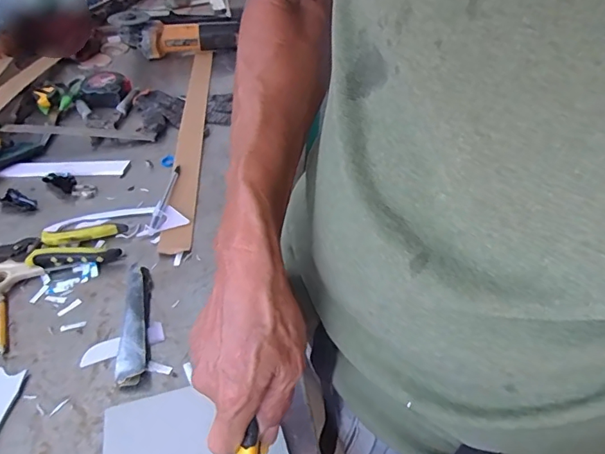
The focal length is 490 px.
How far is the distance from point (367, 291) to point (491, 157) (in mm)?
118

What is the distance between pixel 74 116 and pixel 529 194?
0.836 metres

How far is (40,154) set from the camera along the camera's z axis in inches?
28.63

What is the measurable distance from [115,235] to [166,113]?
0.300 metres

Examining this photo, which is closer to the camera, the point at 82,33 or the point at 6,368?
the point at 6,368

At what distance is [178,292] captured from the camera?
0.510 m

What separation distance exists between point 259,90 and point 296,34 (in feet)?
0.180

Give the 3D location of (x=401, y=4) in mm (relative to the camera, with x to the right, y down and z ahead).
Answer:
(40, -91, 196)

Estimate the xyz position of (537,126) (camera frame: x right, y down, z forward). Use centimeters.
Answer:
(8.1, -3.6, 17.5)

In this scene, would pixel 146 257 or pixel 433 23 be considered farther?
pixel 146 257

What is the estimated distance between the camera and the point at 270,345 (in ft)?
1.007

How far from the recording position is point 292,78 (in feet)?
1.177

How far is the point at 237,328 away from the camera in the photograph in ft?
1.014

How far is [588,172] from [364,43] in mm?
151

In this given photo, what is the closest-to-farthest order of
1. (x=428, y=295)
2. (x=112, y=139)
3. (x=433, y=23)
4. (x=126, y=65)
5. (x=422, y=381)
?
(x=433, y=23)
(x=428, y=295)
(x=422, y=381)
(x=112, y=139)
(x=126, y=65)

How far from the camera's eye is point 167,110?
0.806m

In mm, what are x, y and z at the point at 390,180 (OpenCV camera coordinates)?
(45, -25, 256)

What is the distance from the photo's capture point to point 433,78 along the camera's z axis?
199 mm

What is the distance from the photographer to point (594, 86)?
0.156 m

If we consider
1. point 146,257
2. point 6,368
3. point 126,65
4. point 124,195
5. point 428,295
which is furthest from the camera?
point 126,65

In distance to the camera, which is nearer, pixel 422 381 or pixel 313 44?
pixel 422 381

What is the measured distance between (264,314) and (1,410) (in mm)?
273

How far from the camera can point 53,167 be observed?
69.2 cm
